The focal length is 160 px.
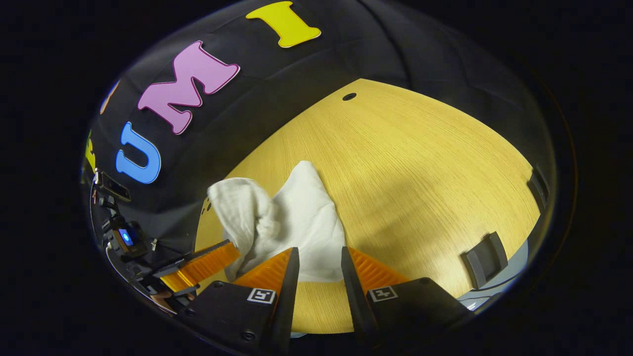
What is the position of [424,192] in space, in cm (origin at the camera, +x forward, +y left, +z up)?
(19.6, -15.8, -1.7)

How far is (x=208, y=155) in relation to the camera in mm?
599

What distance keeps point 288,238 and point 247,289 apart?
217 millimetres

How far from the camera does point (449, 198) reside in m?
0.168

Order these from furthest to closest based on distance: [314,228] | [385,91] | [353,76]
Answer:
[353,76]
[385,91]
[314,228]

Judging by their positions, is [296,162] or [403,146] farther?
[296,162]

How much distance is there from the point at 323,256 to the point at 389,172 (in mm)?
189

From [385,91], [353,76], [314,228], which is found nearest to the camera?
[314,228]

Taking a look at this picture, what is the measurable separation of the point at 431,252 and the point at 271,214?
25.9 centimetres

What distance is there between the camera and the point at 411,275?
14.3 cm

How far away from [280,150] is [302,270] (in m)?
0.429

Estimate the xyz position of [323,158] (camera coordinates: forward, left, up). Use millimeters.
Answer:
(368, -14, 61)

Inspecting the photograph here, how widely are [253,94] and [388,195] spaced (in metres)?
0.584

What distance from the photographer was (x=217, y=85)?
1.270 ft

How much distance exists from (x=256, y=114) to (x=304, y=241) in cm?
55.8

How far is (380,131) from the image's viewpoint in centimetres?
31.3

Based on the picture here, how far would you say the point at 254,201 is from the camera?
0.263m

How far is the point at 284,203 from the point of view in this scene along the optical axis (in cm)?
30.8

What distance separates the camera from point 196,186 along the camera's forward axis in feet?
2.254

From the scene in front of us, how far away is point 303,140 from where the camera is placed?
47.3 cm

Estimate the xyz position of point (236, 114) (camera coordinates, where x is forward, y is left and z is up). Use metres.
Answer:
(0.514, 0.319, 0.298)

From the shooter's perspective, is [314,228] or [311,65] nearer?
[314,228]
